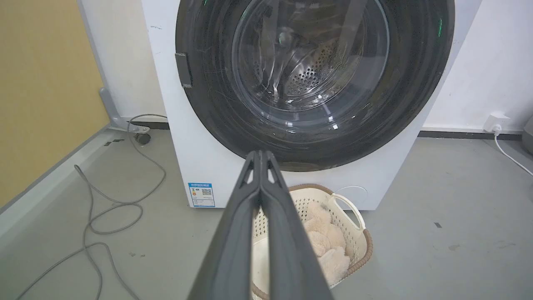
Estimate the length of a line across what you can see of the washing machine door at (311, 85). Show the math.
Real span ≈ 49.3 cm
Opposite edges: (182, 85), (436, 85)
Span in pixels = 436 − 182 = 254 px
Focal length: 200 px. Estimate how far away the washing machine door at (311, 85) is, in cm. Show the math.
Distance from the camera = focal length × real span / span in pixels = 200 × 49.3 / 254 = 38.8 cm
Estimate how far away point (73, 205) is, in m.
0.686
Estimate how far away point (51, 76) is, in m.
0.693
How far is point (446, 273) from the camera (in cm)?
53.6
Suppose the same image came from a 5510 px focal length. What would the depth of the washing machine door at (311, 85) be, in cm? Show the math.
Distance from the camera = focal length × real span / span in pixels = 5510 × 49.3 / 254 = 1069.5 cm
